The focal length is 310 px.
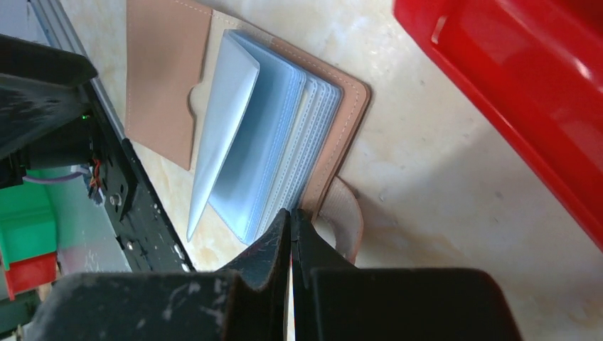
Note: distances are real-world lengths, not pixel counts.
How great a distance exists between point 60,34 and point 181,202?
1.055 feet

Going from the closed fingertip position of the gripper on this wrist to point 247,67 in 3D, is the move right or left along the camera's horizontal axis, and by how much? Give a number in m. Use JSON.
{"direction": "left", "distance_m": 0.018}

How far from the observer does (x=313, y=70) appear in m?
0.131

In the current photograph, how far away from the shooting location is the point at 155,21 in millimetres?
201

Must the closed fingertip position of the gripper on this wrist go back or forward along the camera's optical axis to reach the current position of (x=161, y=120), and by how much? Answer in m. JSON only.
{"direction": "forward", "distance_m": 0.078}

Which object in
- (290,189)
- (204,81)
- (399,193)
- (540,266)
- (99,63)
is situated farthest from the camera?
(99,63)

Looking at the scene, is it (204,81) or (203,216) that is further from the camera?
(203,216)

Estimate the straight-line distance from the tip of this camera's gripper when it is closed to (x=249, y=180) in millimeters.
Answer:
29

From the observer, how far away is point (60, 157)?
0.303 meters

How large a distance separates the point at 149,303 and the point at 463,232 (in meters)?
0.103

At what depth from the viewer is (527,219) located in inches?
3.62

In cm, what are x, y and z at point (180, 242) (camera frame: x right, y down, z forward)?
(-10.3, 6.0, 26.1)

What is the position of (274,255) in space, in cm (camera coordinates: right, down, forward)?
(-0.8, 2.4, 8.8)

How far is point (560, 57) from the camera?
50mm

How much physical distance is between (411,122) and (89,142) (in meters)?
0.331

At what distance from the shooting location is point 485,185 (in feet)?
0.322

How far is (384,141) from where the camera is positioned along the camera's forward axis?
0.390 ft

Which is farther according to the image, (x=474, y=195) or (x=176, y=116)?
(x=176, y=116)

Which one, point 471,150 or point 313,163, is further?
point 313,163

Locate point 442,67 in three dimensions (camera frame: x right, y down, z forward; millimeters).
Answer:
(33, -24, 71)

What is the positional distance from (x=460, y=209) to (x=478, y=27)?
0.212ft

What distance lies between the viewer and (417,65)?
0.347 ft

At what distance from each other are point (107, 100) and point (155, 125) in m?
0.128

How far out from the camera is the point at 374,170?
0.407 ft

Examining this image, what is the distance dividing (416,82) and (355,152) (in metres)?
0.036

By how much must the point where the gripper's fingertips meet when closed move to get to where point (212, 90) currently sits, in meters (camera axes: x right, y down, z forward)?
(-0.041, -0.062, 0.005)

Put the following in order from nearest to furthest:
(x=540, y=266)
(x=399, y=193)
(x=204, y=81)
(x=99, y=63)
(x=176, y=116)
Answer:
1. (x=540, y=266)
2. (x=399, y=193)
3. (x=204, y=81)
4. (x=176, y=116)
5. (x=99, y=63)
